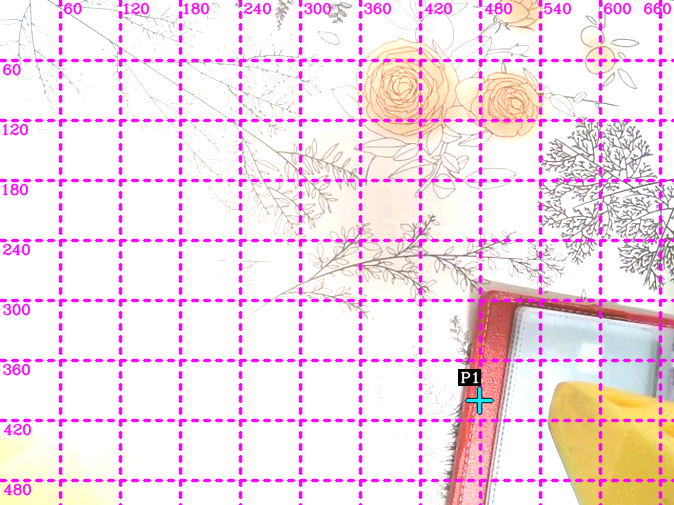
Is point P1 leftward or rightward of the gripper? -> right
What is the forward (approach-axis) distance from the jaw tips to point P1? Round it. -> 2 inches
